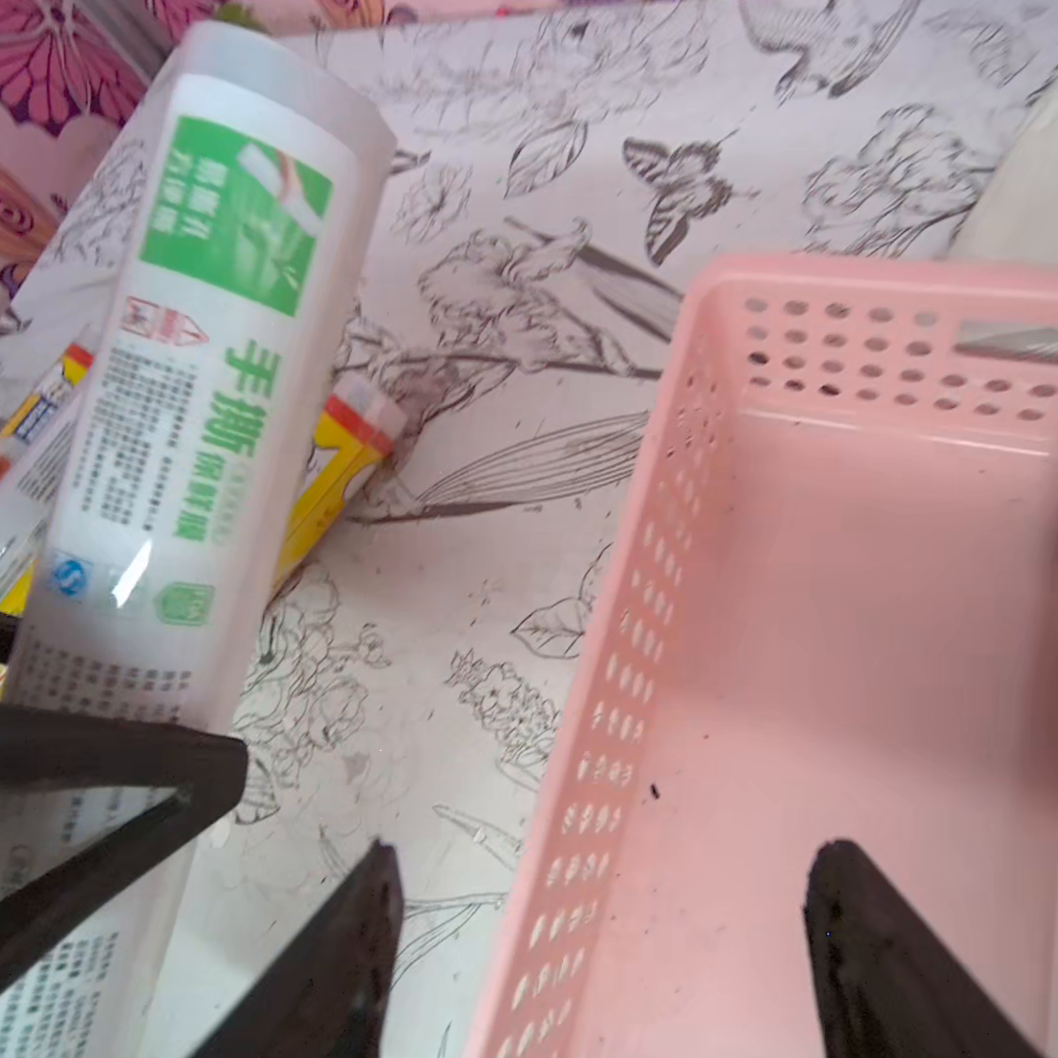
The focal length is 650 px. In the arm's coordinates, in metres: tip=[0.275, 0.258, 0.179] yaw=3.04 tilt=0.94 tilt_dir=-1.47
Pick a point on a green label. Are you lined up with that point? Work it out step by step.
Green label: pixel (201, 398)
Going straight down, the gripper lands at: (728, 864)
Gap right in the image ≈ -0.084 m
Gap up in the image ≈ 0.082 m
Image right, in the arm's axes = (cos(yaw), sin(yaw)) = (cos(3.04), sin(3.04)) = (-0.995, 0.101)
Image up, in the arm's axes = (-sin(yaw), cos(yaw)) = (-0.101, -0.995)
Move = gap right × image right + gap up × image up = -0.084 × (-0.995, 0.101) + 0.082 × (-0.101, -0.995) = (0.075, -0.090) m
Goal = tip + move = (0.275, 0.258) + (0.075, -0.090) = (0.350, 0.168) m
Distance to move = √(0.075² + (-0.090)²) = 0.117 m
Lined up (within 0.02 m)? 0.117 ≥ 0.02, so no
